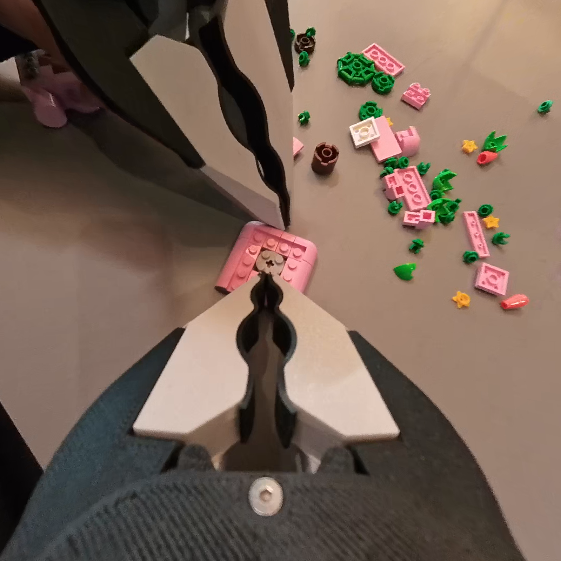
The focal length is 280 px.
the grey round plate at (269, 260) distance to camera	16.4 cm
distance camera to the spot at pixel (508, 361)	16.4 cm
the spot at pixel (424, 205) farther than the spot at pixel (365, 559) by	15.2 cm
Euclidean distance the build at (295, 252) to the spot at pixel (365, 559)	13.7 cm
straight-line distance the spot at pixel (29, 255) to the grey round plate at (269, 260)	13.6 cm
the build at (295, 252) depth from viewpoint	16.4 cm
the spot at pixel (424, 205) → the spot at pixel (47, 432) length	24.8 cm
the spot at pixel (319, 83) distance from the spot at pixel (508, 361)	22.4 cm
